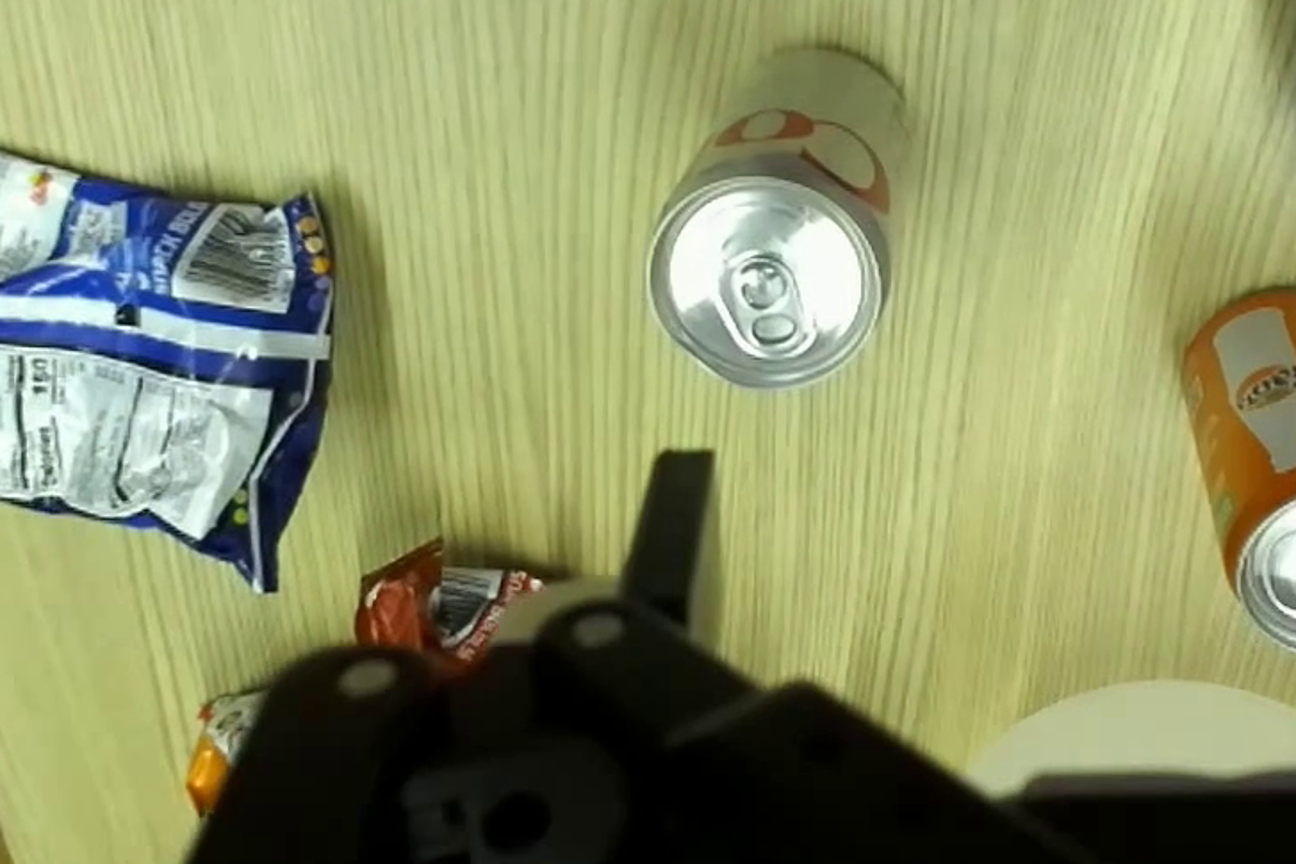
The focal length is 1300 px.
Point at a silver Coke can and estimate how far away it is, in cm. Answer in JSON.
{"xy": [769, 266], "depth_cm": 29.3}
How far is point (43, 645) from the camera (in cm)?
53.3
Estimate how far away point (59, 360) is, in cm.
41.4
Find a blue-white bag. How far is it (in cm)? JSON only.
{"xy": [127, 296], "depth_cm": 40.2}
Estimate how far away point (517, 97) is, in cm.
39.4
